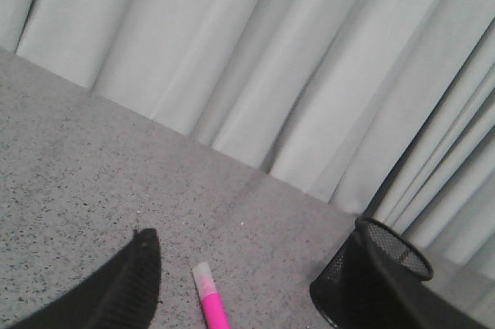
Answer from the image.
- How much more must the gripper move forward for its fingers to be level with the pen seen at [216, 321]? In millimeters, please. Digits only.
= 149
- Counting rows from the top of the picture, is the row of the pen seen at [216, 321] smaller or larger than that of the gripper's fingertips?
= larger
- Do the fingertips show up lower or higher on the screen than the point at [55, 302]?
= higher
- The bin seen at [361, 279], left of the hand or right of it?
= right
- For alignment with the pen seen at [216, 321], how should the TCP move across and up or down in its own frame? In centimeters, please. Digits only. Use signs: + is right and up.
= (-2.7, -16.6)
